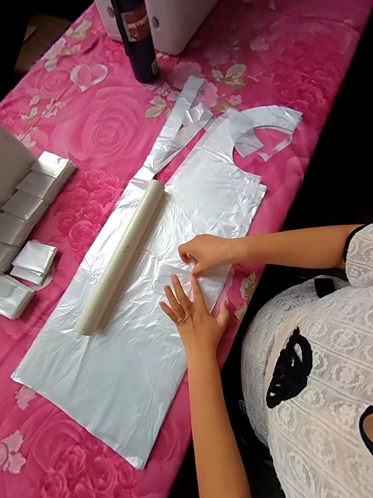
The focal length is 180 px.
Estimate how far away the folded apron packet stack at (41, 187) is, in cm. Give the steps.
Endpoints: (24, 178), (58, 193)
Physical span ≈ 9.9 cm
Span in pixels = sqrt((58 - 24)^2 + (193 - 178)^2) = 37 px
Depth = focal length * physical span / span in pixels = 180 * 9.9 / 37 = 48.2 cm
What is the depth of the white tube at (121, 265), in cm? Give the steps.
Endpoints: (159, 181), (82, 335)
Physical span ≈ 38.2 cm
Span in pixels = sqrt((159 - 82)^2 + (335 - 181)^2) = 172 px
Depth = focal length * physical span / span in pixels = 180 * 38.2 / 172 = 40.0 cm
